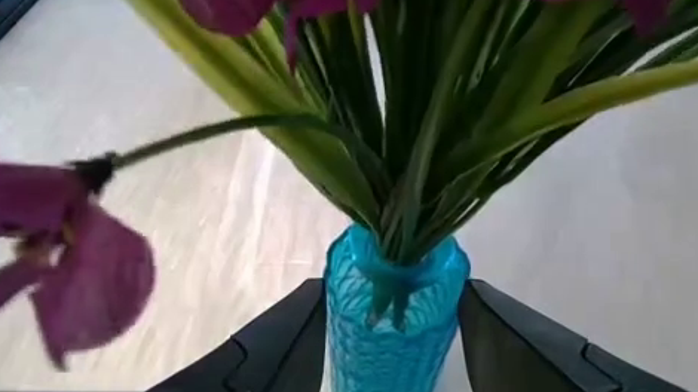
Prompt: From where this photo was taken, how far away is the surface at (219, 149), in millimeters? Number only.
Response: 392

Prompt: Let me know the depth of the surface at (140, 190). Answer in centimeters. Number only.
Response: 36.2

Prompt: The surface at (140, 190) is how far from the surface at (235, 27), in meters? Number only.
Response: 0.328

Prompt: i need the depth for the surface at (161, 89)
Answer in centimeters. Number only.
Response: 44.6

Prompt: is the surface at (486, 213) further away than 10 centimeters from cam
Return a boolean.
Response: True

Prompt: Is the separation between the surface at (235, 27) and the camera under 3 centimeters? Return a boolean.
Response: False

